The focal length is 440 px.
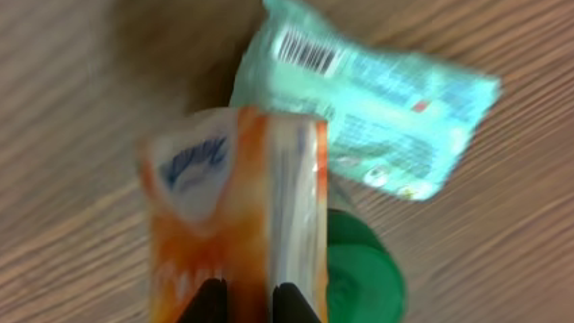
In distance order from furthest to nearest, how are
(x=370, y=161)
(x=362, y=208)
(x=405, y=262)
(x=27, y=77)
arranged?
(x=405, y=262), (x=362, y=208), (x=370, y=161), (x=27, y=77)

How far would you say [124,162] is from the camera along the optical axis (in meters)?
0.221

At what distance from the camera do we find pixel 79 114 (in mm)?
206

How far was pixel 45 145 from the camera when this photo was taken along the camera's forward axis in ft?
0.680

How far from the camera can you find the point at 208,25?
0.205 metres

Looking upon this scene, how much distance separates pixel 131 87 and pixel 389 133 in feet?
0.430

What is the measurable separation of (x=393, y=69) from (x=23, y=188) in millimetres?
195

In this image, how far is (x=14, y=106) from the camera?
0.196 m

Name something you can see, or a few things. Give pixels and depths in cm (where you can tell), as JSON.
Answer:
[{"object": "orange packet", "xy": [219, 206]}, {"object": "green-lidded container", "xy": [369, 293], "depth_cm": 19.0}, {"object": "teal packet", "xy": [381, 116], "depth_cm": 22.4}]

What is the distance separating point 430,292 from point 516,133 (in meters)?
0.121

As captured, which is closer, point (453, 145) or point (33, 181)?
point (33, 181)

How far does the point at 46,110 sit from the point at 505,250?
301 mm

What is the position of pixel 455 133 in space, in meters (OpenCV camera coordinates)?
(0.087, -0.015, 0.234)

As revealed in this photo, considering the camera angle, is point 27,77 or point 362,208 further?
point 362,208

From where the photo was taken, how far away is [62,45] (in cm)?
19.2

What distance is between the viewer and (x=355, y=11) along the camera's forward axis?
22.1 centimetres

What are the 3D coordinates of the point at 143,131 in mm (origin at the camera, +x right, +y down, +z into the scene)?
(-73, -15, 217)

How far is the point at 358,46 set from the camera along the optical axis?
8.54 inches
